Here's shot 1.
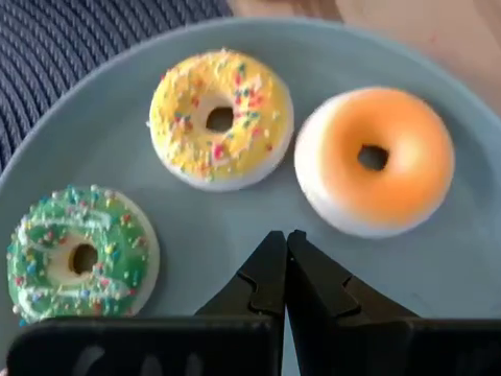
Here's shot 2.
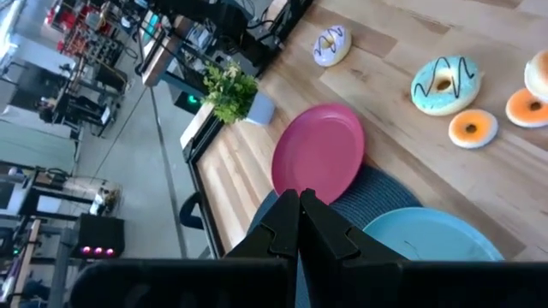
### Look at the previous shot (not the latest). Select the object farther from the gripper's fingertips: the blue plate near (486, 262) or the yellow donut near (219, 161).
The blue plate.

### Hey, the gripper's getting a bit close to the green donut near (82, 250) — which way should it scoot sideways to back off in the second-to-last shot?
Right.

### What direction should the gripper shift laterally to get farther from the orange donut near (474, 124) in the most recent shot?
Left.

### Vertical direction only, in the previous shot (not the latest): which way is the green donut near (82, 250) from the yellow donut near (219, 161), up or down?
Down.

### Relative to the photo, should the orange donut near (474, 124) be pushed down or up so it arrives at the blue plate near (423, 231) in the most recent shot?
Down.

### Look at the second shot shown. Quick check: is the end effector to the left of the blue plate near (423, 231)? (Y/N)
Y.

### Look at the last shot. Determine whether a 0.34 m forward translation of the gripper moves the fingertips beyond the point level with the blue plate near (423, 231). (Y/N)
Y.

